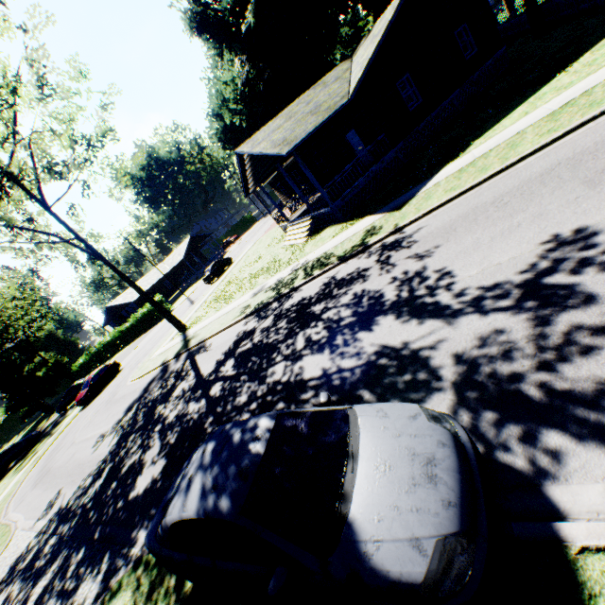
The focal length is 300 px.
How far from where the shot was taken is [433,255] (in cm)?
765

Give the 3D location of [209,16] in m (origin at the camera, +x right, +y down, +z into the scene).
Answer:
(-9.17, -28.15, 29.78)

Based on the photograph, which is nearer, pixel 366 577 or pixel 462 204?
pixel 366 577

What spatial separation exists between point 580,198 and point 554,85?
890cm

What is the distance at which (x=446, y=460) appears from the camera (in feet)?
9.52

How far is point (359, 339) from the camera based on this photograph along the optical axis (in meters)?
7.00

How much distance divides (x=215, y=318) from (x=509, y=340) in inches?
669

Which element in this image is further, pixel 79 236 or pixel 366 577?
pixel 79 236

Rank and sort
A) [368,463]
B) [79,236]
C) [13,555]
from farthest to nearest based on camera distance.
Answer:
1. [79,236]
2. [13,555]
3. [368,463]

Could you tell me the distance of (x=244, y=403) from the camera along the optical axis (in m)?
8.34

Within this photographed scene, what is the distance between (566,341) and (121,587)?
28.6 feet

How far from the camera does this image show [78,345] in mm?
71750

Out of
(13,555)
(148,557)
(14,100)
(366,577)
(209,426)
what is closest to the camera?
(366,577)

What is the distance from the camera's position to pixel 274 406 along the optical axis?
7.27 m

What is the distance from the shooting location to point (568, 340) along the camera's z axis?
3898 millimetres

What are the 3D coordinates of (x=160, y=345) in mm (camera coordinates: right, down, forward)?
(-11964, 3617, 25438)

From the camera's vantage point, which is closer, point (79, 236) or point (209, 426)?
point (209, 426)

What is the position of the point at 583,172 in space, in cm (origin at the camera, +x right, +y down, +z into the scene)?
(579, -268, 623)

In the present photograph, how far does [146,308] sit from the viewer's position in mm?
43344

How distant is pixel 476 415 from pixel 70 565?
10.6 metres

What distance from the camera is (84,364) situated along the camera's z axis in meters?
57.8

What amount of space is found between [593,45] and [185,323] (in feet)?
91.0

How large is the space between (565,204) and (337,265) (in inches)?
275
